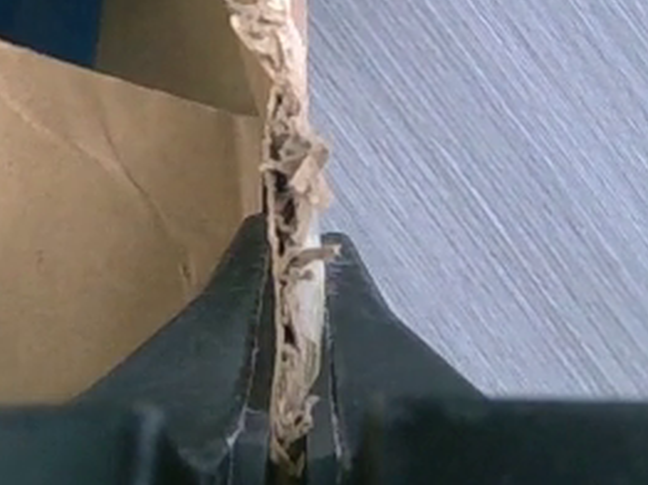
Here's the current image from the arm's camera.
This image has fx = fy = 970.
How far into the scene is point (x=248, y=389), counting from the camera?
about 0.091 metres
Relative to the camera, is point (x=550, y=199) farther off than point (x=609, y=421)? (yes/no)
yes
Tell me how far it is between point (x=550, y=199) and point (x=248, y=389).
about 0.275 metres
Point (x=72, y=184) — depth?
about 0.138 metres
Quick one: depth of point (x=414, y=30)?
about 0.342 metres
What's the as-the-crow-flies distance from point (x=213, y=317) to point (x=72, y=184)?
about 0.044 metres
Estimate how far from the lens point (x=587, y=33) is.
about 0.380 metres
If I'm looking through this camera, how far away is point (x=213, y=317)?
about 0.105 metres
